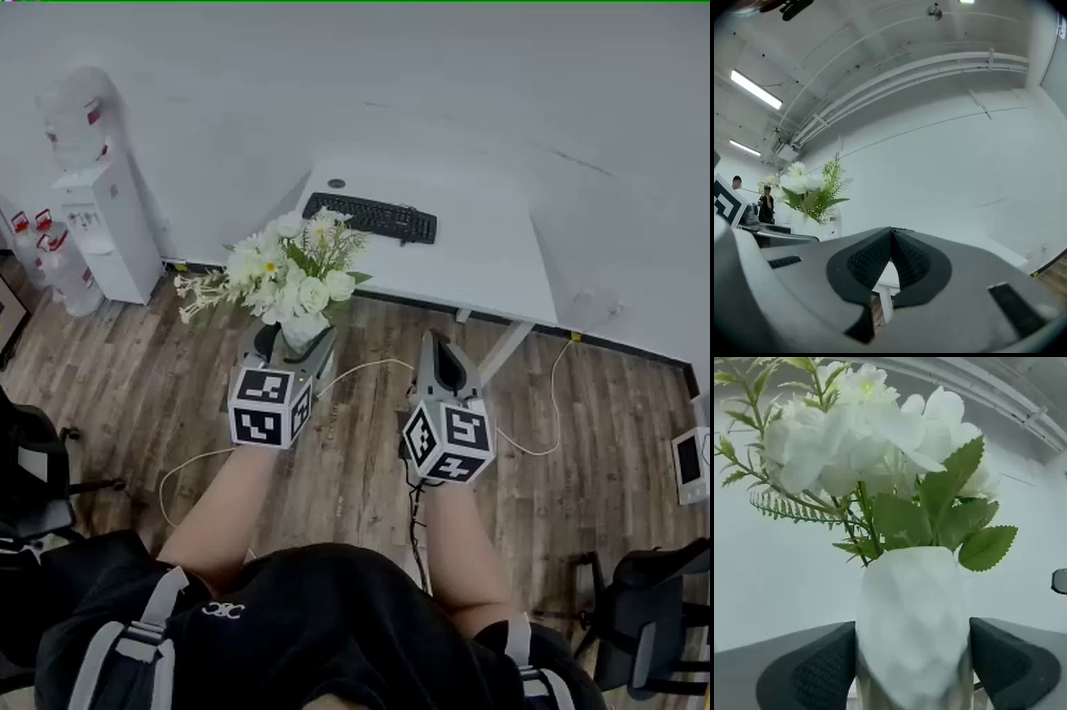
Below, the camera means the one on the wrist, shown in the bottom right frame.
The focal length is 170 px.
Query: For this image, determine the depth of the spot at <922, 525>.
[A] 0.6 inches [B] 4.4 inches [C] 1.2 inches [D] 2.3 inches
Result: [B] 4.4 inches
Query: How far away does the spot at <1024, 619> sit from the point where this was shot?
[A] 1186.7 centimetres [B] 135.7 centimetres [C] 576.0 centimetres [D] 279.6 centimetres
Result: [B] 135.7 centimetres
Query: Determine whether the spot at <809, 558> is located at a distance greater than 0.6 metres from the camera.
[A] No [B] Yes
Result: [B] Yes
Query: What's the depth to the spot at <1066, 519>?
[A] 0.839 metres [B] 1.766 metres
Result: [B] 1.766 metres
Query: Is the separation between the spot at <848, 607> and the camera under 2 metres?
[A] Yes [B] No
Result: [A] Yes
